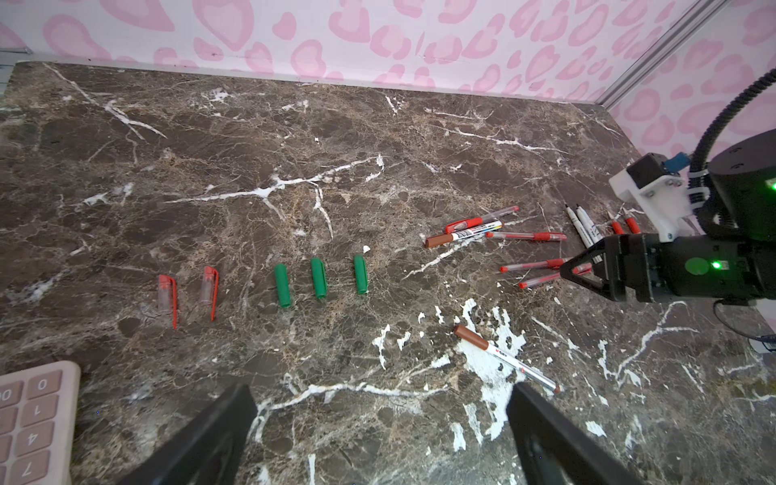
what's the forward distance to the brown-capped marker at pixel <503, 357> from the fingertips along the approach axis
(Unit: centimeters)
17.1 cm.
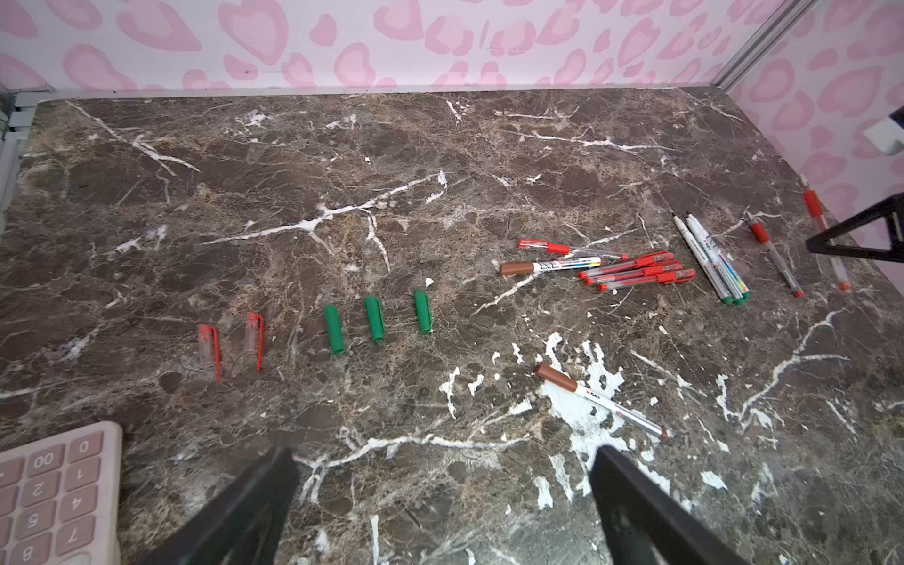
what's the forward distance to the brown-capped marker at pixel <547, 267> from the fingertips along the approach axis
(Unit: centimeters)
27.8 cm.
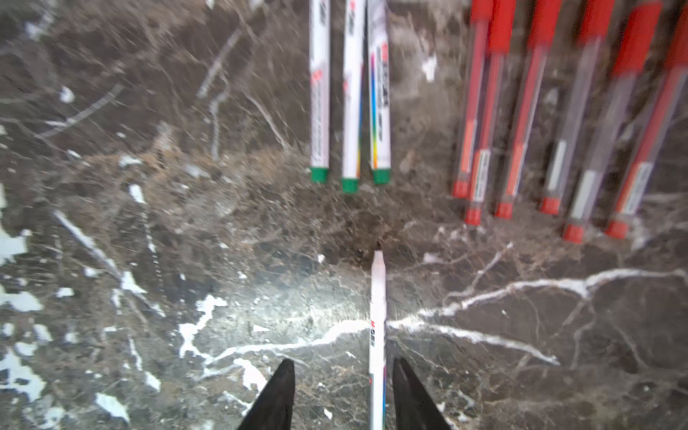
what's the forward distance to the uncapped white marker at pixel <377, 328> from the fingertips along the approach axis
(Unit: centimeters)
4.4 cm.
